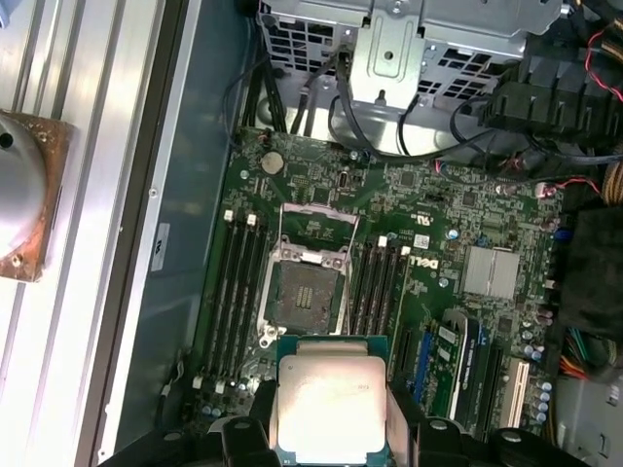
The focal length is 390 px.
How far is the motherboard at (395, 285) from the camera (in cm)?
35.2
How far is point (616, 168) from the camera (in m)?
0.285
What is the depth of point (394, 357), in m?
0.346
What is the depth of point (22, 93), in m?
0.378
